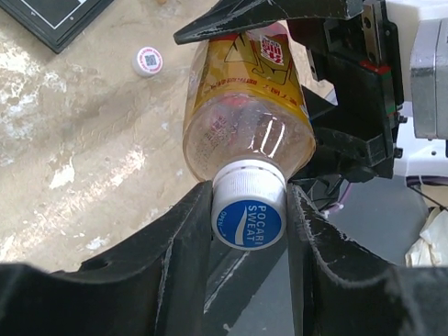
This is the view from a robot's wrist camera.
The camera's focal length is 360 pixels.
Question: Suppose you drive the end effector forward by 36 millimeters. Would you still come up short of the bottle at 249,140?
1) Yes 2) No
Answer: 2

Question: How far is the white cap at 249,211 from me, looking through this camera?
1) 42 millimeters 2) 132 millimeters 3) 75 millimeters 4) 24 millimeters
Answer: 2

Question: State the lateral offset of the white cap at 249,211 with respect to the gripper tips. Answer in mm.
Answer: Right: 1 millimeter.

